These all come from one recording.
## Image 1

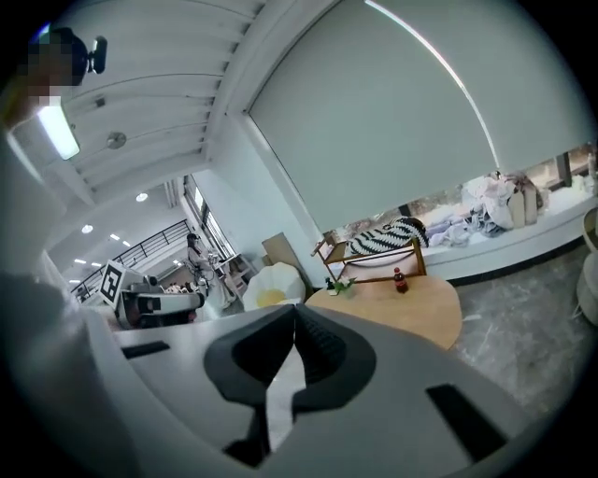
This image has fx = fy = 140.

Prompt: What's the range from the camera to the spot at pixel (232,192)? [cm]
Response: 195

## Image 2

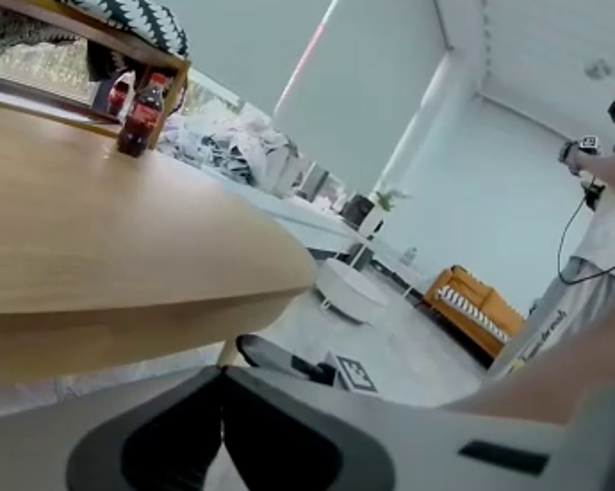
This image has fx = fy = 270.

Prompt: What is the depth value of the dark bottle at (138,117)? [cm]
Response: 37

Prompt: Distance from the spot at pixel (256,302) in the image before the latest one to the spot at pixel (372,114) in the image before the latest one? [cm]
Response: 230

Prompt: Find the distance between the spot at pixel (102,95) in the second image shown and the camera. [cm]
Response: 67

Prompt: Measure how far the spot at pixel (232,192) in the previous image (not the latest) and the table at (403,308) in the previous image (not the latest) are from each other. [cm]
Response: 227

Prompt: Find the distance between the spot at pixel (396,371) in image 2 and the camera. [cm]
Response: 138

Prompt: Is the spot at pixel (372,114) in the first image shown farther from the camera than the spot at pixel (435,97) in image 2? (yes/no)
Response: No.

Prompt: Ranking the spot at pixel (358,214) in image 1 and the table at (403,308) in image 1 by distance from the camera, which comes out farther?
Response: spot at pixel (358,214) in image 1

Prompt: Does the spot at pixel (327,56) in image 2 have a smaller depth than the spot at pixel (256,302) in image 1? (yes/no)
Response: Yes.

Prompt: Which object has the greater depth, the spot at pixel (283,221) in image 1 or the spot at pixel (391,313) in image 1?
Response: spot at pixel (283,221) in image 1

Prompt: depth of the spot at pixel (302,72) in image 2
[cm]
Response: 132

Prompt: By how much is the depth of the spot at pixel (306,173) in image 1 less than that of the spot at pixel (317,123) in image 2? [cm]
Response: 34

